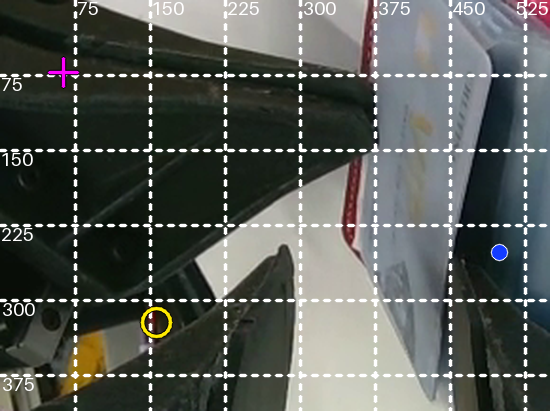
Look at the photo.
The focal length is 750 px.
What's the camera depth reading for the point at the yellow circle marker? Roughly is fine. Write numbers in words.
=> five hundred nineteen millimetres
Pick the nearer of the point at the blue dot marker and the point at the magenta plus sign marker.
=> the point at the blue dot marker
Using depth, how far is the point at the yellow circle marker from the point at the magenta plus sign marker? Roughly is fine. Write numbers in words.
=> three hundred seventy-two millimetres
